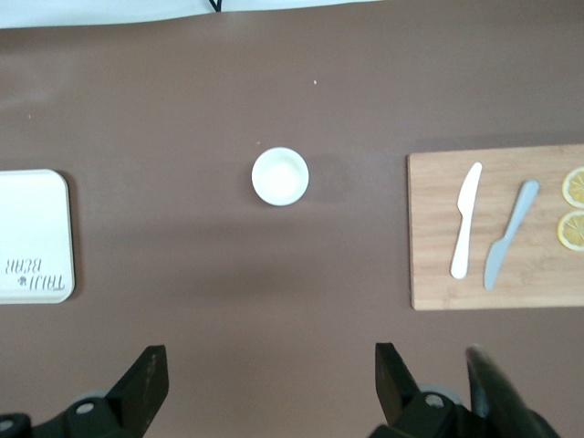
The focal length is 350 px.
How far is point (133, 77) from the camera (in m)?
0.560
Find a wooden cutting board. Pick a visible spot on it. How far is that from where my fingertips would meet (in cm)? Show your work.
Where the fingertips would meet: at (270, 349), depth: about 16.4 cm
Wooden cutting board: at (542, 273), depth: about 52.2 cm
Forward = object depth - fingertip depth = 52.2 - 16.4 = 35.8 cm
Right of the fingertips: about 38.1 cm
Down from the fingertips: about 1.9 cm
Distance = sqrt(forward^2 + right^2 + down^2) = sqrt(35.8^2 + 38.1^2 + 1.9^2) = 52.3 cm
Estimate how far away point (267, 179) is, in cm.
51.6
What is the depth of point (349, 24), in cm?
53.2
